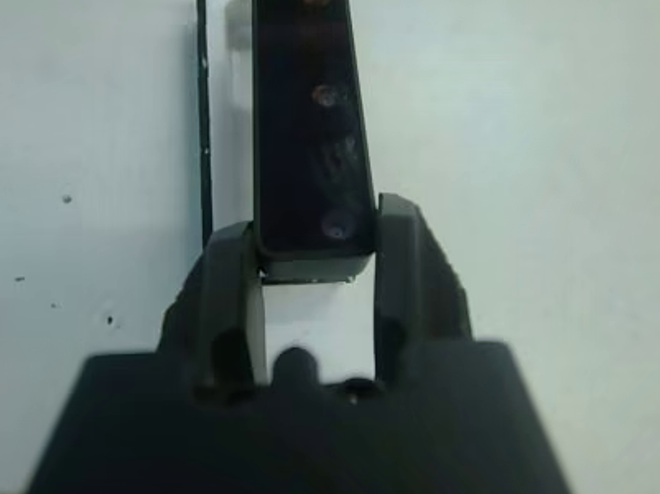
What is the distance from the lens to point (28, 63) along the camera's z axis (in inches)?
6.39

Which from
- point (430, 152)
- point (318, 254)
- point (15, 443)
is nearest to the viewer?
point (318, 254)

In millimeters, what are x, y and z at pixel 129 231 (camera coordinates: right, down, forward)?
(-67, -5, 161)

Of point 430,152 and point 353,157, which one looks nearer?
point 353,157

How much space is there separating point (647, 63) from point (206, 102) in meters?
0.184

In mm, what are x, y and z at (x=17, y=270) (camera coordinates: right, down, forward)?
(-100, 8, 153)

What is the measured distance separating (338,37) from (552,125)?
11.1 centimetres

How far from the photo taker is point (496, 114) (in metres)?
0.192

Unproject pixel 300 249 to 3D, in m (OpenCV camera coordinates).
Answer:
(-0.007, 0.001, 0.108)

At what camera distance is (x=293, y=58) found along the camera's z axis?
0.122 m

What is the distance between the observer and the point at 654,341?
0.625ft

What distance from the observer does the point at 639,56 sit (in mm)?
208

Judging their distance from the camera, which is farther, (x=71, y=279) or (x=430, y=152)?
(x=430, y=152)

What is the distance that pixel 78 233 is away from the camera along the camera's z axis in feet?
0.518

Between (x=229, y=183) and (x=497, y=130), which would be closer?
(x=229, y=183)

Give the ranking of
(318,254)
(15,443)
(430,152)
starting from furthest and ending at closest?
(430,152), (15,443), (318,254)

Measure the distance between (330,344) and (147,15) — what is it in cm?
13.4

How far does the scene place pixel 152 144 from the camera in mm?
166

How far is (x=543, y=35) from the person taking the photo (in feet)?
0.659

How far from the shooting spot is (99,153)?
163 mm

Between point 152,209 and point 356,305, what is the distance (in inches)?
3.05

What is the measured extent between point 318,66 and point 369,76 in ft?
0.222

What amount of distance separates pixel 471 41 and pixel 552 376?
131 millimetres
